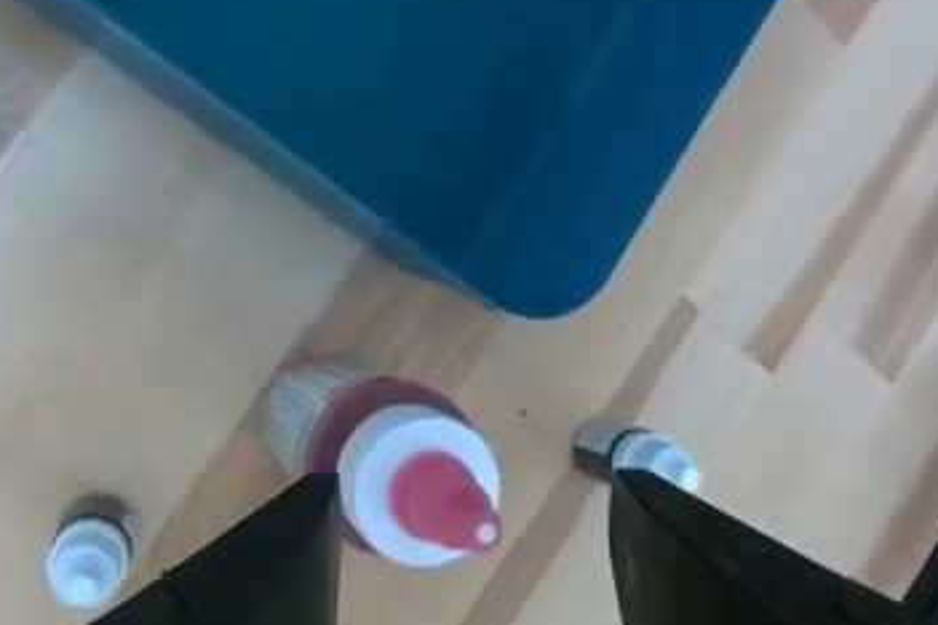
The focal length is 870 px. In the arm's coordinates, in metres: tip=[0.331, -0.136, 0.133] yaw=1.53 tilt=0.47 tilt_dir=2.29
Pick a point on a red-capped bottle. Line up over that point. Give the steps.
Red-capped bottle: at (404, 476)
Spot straight below the gripper: (381, 468)
Offset right in the image ≈ 0.004 m
Offset up in the image ≈ -0.001 m
Image right, in the arm's axes = (cos(yaw), sin(yaw)) = (cos(1.53), sin(1.53)) = (0.041, 0.999)
Image up, in the arm's axes = (-sin(yaw), cos(yaw)) = (-0.999, 0.041)
Move = offset right × image right + offset up × image up = 0.004 × (0.041, 0.999) + (-0.001) × (-0.999, 0.041) = (0.001, 0.004) m
Goal = tip + move = (0.331, -0.136) + (0.001, 0.004) = (0.332, -0.132) m
Length of the move = √(0.001² + 0.004²) = 0.004 m
Already lined up (within 0.02 m)? 0.004 < 0.02, so yes
